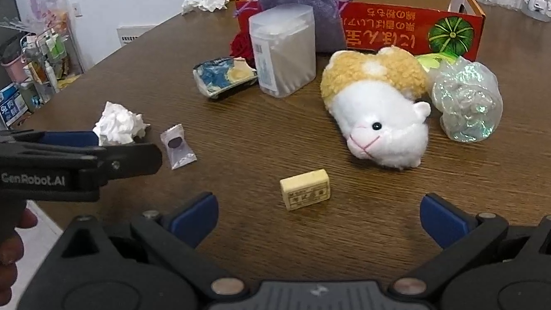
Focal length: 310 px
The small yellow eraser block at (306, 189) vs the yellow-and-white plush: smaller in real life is the small yellow eraser block.
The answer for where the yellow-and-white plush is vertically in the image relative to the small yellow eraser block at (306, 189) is up.
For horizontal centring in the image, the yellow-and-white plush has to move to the left.
